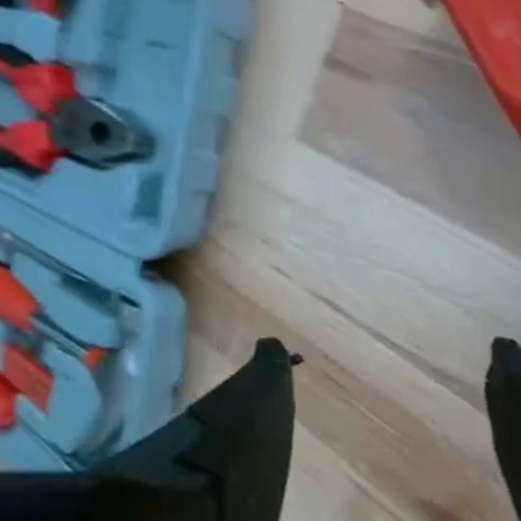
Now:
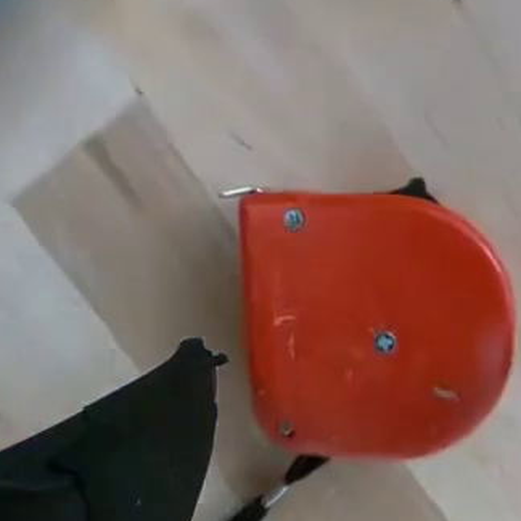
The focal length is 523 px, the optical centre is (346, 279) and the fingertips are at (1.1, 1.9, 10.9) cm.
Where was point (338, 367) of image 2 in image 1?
out of view
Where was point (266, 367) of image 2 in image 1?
[506, 79]
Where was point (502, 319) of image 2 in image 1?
out of view
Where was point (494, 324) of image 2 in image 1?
out of view
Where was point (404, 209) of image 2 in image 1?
out of view
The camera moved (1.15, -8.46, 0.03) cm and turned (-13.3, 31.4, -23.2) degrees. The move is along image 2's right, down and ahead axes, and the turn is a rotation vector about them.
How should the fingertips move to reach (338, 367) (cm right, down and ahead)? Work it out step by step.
Match in image 1: out of view, so can't triangulate
Estimated depth ≈ 11.0 cm
Right of the camera = (x - centre x) × depth / focal length = (338 - 346) × 11.0 / 523 = -0.2 cm
Down from the camera = (y - centre y) × depth / focal length = (367 - 279) × 11.0 / 523 = 1.9 cm
Offset = (right, down, depth) - fingertips = (-0.2, 1.9, 11.0) - (1.1, 1.9, 10.9) = (-1.3, 0.0, 0.1) cm
If I closed now, would that point be between the fingertips? yes
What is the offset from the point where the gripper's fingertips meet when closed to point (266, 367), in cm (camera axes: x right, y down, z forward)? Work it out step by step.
Match in image 1: (506, 79)
Lens distortion: small
With the camera's turn undone = (506, 79) rotated by (13.3, -31.4, 23.2) degrees = (317, -31)
Disparity in y = -31 - 367 = -398 px
Pixels from centre = -31 - 279 = -310 px
Depth = (focal length × move down - pixels from centre × move ahead) / disparity = (523 × (-8.46) - (-310) × 0.03) / (-398) = (-4424.58 - (-9.3)) / (-398) = -4415.28 / (-398) = 11.1 cm
Right of the camera = (x - centre x) × depth / focal length = (266 - 346) × 11.1 / 523 = -1.7 cm
Down from the camera = (y - centre y) × depth / focal length = (367 - 279) × 11.1 / 523 = 1.9 cm
Offset = (right, down, depth) - fingertips = (-1.7, 1.9, 11.1) - (1.1, 1.9, 10.9) = (-2.8, 0.0, 0.2) cm
If I closed now, would that point be between the fingertips? maybe
